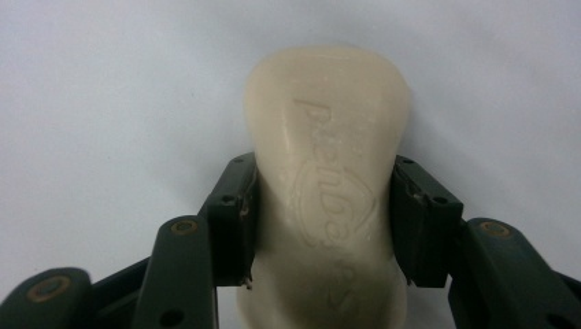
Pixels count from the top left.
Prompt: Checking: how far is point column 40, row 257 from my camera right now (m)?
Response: It's about 0.109 meters away.

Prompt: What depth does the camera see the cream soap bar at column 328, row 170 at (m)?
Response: Its depth is about 0.068 meters.

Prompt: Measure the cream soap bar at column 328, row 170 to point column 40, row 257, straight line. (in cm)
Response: My estimate is 11.4 centimeters.

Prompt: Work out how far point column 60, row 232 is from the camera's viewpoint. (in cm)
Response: Somewhere near 11.0 centimeters.

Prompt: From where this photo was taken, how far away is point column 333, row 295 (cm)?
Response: I'd estimate 6.8 centimeters.

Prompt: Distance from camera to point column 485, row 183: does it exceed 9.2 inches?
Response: no

